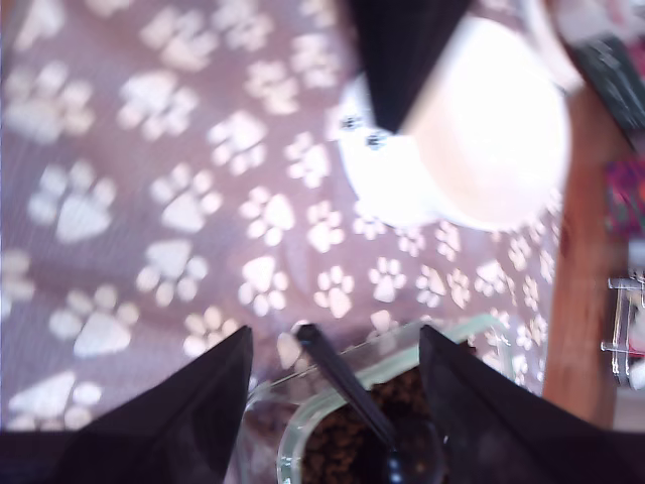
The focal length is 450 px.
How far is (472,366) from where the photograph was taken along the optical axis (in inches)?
4.06

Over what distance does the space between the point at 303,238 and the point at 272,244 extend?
0.074 feet

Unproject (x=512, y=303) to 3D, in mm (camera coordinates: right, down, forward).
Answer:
(169, 54, 423)

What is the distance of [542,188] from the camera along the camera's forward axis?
0.298 meters

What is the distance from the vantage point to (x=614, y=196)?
0.610m

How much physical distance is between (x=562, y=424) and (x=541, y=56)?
51.1cm

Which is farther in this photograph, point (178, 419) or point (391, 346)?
point (391, 346)

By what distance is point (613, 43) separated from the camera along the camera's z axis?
533mm

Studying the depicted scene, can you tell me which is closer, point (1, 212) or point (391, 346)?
point (1, 212)

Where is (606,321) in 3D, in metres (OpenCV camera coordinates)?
(0.361, 0.100, 0.599)

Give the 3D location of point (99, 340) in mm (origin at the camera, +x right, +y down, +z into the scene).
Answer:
(-96, 40, 192)

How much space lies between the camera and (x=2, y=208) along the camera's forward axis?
0.175m

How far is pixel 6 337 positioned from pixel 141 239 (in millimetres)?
63

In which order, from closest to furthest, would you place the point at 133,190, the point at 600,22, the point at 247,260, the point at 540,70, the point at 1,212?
the point at 1,212 → the point at 133,190 → the point at 247,260 → the point at 540,70 → the point at 600,22

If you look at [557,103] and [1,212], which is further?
[557,103]

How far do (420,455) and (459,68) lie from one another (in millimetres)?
230

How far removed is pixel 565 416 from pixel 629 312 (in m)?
0.609

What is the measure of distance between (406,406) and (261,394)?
0.087 metres

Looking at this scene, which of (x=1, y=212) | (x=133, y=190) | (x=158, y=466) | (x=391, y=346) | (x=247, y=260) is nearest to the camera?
(x=158, y=466)

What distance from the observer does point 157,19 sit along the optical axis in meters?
0.220

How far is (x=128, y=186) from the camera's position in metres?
0.206

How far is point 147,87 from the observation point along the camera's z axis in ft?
0.702

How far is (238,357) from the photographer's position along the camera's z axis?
0.369ft
